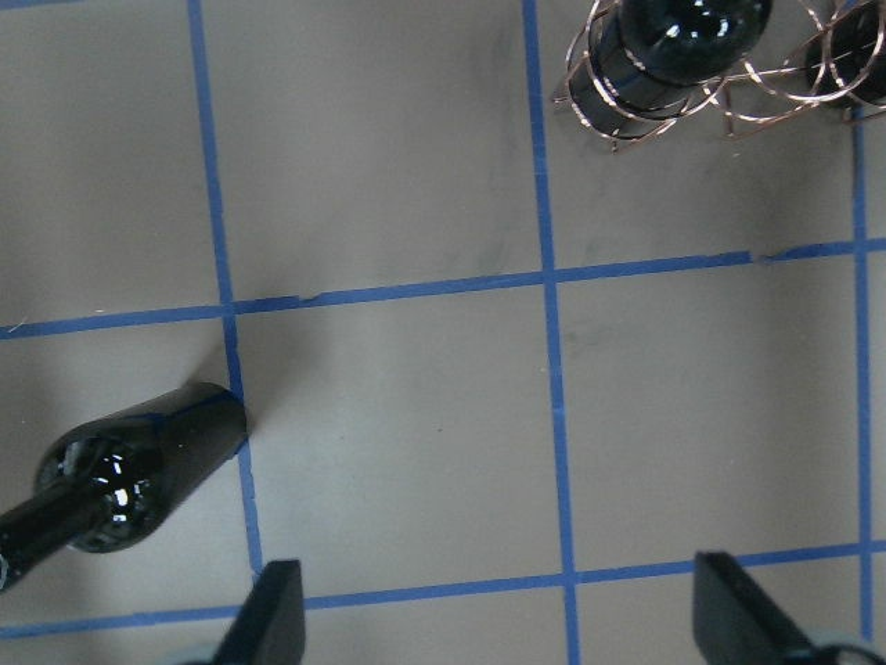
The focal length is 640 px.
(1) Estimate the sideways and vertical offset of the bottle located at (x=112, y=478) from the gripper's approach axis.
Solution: Left by 18.5 centimeters; down by 3.3 centimeters
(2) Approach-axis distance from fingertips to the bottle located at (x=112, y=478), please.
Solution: 16.9 centimeters
